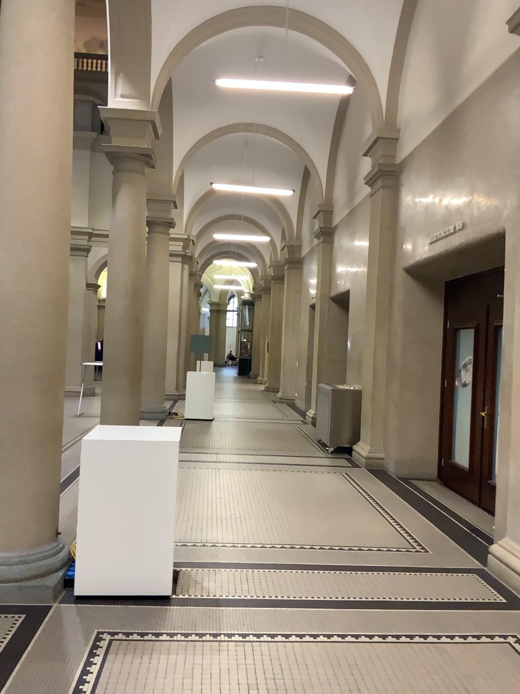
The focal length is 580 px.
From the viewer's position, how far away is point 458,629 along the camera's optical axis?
3.39 metres

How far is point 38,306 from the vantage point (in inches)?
145

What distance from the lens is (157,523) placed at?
3.62 meters

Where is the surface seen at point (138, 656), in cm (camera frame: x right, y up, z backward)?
(-62, -163, -297)

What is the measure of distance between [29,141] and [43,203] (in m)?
0.39

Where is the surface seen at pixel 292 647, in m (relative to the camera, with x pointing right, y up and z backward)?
(0.18, -1.67, -3.12)

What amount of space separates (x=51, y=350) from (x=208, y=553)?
76.2 inches

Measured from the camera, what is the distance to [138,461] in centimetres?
365

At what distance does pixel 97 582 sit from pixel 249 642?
1.05 metres

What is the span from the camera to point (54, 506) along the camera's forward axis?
384 cm

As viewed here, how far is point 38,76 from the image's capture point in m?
3.65

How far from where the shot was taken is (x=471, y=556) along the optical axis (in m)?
4.65

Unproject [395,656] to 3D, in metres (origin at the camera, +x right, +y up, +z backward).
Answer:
(0.73, -1.69, -3.08)

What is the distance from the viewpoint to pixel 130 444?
368cm

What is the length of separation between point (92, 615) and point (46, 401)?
133 centimetres

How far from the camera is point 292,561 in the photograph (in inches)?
170
